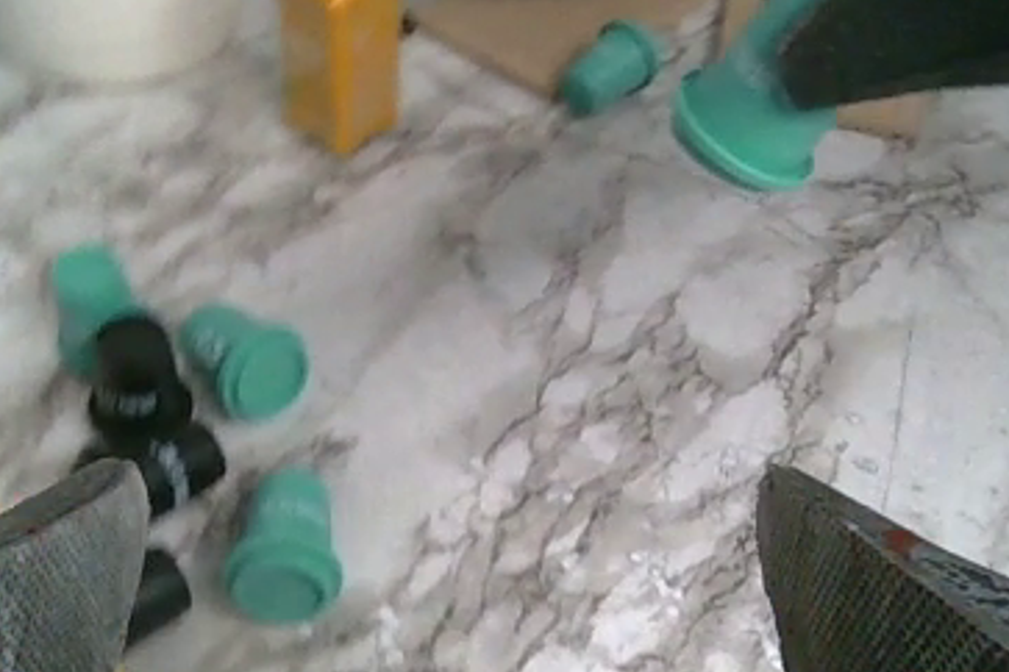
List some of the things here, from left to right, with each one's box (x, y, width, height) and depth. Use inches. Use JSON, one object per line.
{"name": "black plastic cap", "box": [72, 422, 156, 97], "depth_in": 13.7}
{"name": "black plastic cap", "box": [89, 317, 106, 119], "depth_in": 14.2}

